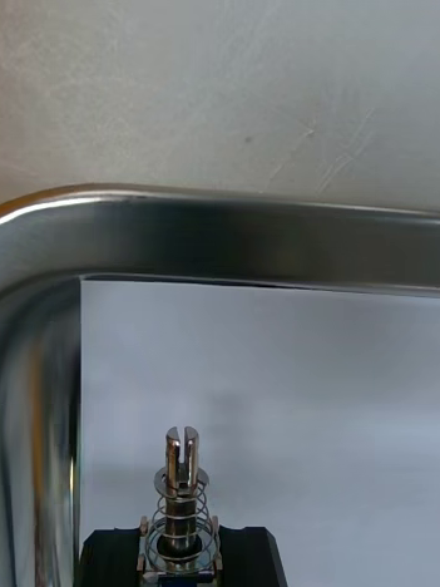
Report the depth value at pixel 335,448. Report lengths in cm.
11.9 centimetres
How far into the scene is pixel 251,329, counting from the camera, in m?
0.107 metres
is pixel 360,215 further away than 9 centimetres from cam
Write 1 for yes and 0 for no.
0
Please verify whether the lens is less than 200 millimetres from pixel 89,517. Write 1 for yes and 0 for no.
1
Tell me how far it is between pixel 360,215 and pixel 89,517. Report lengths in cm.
9.5 centimetres
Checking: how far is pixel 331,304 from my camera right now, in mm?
107 millimetres
